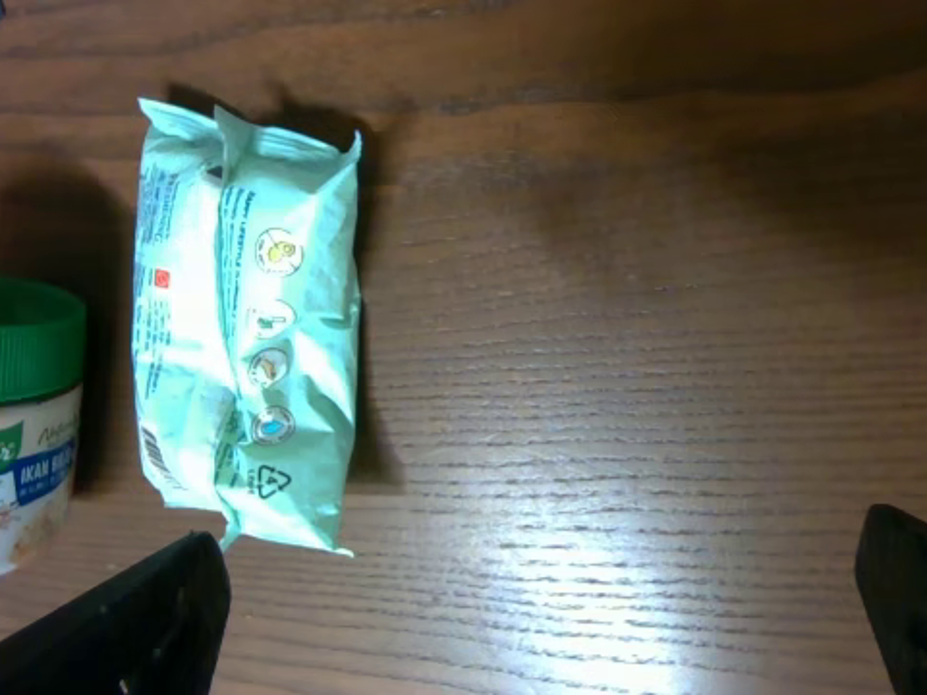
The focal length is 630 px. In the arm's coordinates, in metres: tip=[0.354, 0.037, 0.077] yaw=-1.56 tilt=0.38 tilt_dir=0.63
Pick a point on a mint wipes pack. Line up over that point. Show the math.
Mint wipes pack: pixel (246, 286)
Going straight down, the gripper lands at: (596, 429)
Error right in the picture ≈ -0.091 m
Error up in the picture ≈ 0.041 m
Picture right, in the arm's axes = (cos(yaw), sin(yaw)) = (cos(-1.56), sin(-1.56)) = (0.011, -1.000)
Picture up, in the arm's axes = (-sin(yaw), cos(yaw)) = (1.000, 0.011)
Move = error right * picture right + error up * picture up = -0.091 * (0.011, -1.000) + 0.041 * (1.000, 0.011) = (0.040, 0.091) m
New position = tip + move = (0.354, 0.037) + (0.040, 0.091) = (0.394, 0.128) m
Distance to move = sqrt(0.040^2 + 0.091^2) = 0.099 m
Lined up to begin with (within 0.02 m)? 0.099 >= 0.02, so no
